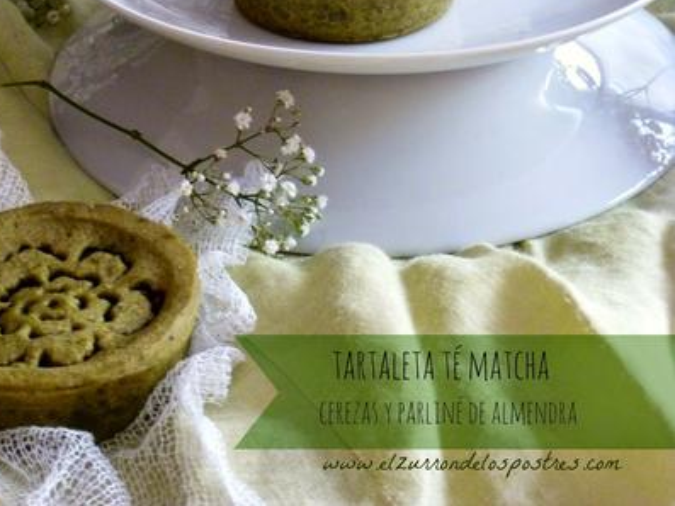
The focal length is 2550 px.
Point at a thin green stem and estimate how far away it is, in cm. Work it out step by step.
Position in the image: (101, 119)
Endpoints: (2, 84), (187, 165)
Apparent size = √((187 − 2)² + (165 − 84)²) = 202 px
Real size ≈ 6.2 cm
Depth = focal length × real size / apparent size = 2550 × 6.2 / 202 = 78.3 cm
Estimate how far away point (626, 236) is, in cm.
75.4
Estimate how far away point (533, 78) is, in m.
0.804
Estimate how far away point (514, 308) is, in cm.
71.4
